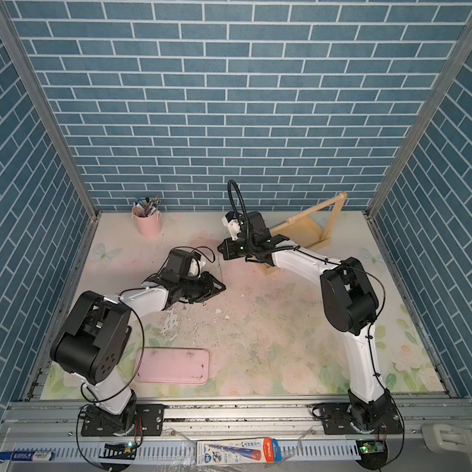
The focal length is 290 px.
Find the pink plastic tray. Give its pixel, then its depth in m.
(154, 365), 0.821 m
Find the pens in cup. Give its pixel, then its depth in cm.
(148, 206), 102.1 cm
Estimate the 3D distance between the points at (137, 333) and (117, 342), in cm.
44.3
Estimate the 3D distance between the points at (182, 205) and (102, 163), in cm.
34.8
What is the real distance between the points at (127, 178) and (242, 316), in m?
0.681
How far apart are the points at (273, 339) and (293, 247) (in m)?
0.352
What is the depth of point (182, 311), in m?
0.953
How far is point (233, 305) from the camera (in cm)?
96.6
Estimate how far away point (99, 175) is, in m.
1.128
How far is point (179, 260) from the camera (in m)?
0.749
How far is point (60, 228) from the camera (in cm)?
102.4
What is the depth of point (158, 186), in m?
1.168
